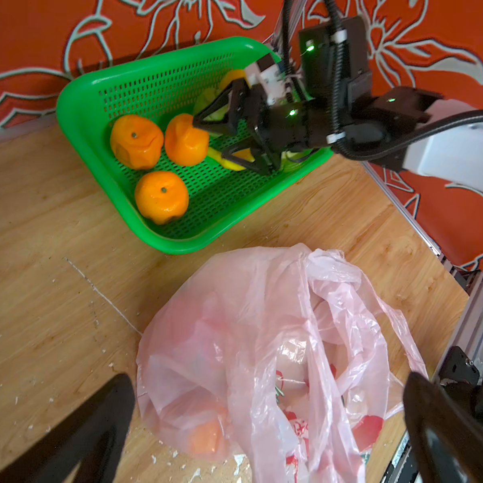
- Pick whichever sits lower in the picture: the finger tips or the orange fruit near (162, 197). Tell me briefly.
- In the picture, the finger tips appear lower than the orange fruit near (162, 197).
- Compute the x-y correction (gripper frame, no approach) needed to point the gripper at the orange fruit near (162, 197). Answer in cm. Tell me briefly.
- It's 14.1 cm to the left and 4.1 cm down.
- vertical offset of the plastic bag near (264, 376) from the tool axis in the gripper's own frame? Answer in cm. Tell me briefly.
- It's 8.8 cm down in the gripper's frame.
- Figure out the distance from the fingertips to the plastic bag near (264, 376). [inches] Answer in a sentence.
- The distance from the fingertips to the plastic bag near (264, 376) is 4.4 in.
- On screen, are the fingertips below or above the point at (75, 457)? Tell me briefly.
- In the picture, the fingertips are above the point at (75, 457).
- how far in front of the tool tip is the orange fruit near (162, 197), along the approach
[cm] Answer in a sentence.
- The orange fruit near (162, 197) lies ahead of the gripper tips, along the gripper axis, by 30.0 cm.
